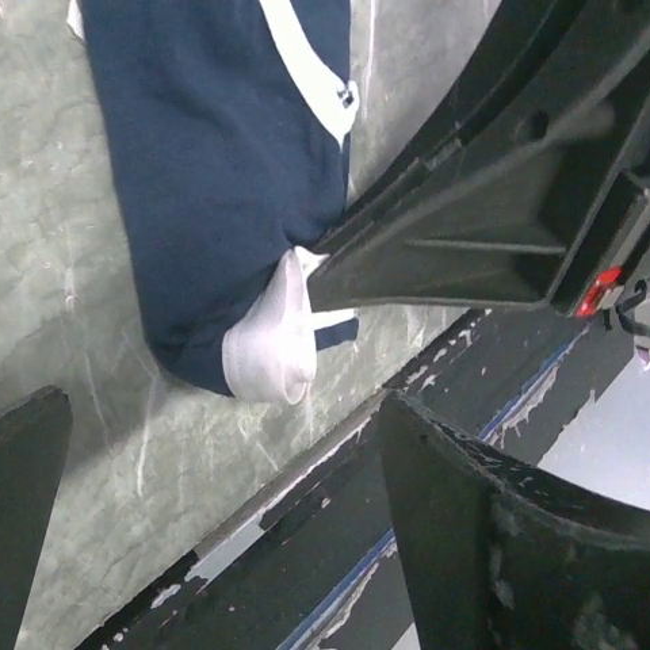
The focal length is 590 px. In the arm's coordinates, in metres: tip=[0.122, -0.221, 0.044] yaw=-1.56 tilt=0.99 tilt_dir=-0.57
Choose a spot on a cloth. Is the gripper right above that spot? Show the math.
Cloth: pixel (226, 91)
Going straight down, the gripper lands at: (149, 375)
Offset right in the picture ~ 0.016 m
Offset up in the picture ~ 0.082 m
Picture right, in the arm's axes = (cos(yaw), sin(yaw)) = (cos(-1.56), sin(-1.56)) = (0.011, -1.000)
Picture up, in the arm's axes = (-sin(yaw), cos(yaw)) = (1.000, 0.011)
Move = offset right * picture right + offset up * picture up = 0.016 * (0.011, -1.000) + 0.082 * (1.000, 0.011) = (0.082, -0.015) m
Goal = tip + move = (0.122, -0.221) + (0.082, -0.015) = (0.204, -0.236) m
Length of the move = sqrt(0.082**2 + (-0.015)**2) = 0.083 m
Lined up (within 0.02 m)? 0.083 >= 0.02, so no
